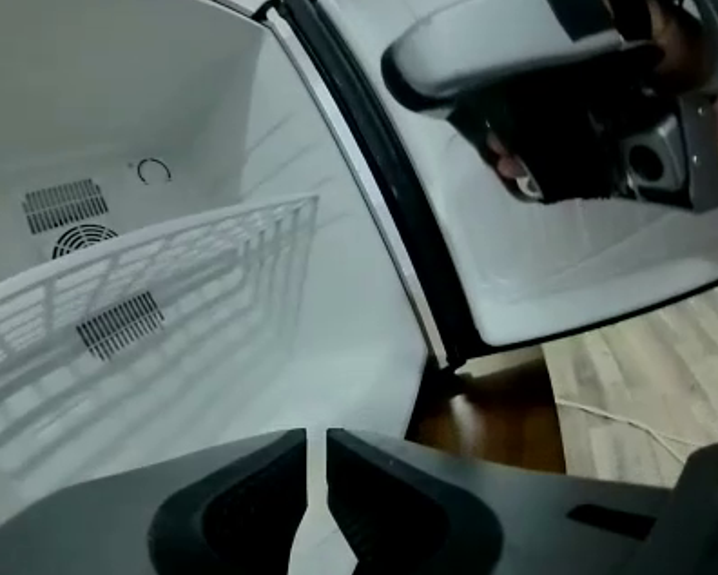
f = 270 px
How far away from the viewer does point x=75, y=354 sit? about 0.168 m
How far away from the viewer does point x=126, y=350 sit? about 0.212 m
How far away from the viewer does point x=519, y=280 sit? about 0.262 m
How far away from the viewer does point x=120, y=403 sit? about 0.192 m
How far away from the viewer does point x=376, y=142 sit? about 0.245 m
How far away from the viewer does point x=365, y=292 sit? about 0.316 m
